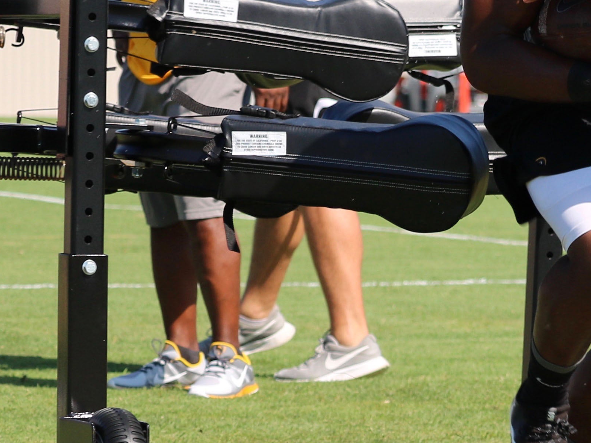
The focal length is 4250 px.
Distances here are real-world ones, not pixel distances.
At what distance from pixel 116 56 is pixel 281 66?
1058 millimetres

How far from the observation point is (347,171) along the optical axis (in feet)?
29.6

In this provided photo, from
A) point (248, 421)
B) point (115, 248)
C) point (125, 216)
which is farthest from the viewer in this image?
point (125, 216)

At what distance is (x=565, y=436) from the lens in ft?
28.4

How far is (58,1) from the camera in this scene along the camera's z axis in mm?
8683

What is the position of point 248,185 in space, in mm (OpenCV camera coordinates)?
(-97, -75, 8893)

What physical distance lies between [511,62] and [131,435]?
3.50 ft

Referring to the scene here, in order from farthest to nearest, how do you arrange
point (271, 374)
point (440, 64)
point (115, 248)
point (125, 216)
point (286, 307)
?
point (125, 216), point (115, 248), point (286, 307), point (271, 374), point (440, 64)

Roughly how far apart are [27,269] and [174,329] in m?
7.71

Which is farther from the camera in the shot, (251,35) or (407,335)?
(407,335)

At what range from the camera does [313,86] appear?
14.1m

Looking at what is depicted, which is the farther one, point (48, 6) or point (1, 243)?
point (1, 243)

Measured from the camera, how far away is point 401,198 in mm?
9045

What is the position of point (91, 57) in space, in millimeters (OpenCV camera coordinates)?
(-407, -327, 8486)

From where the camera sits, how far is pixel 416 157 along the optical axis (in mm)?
9043

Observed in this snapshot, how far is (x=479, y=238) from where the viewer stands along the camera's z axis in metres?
25.9

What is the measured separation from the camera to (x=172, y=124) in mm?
8968

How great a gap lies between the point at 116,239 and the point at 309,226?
10994mm

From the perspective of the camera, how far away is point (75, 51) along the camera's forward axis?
27.7 ft

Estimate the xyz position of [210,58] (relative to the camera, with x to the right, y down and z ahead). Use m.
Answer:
(-0.18, -0.35, 8.99)

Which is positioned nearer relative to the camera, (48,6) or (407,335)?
(48,6)

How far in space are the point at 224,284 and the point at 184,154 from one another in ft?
17.0

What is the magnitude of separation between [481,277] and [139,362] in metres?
5.90
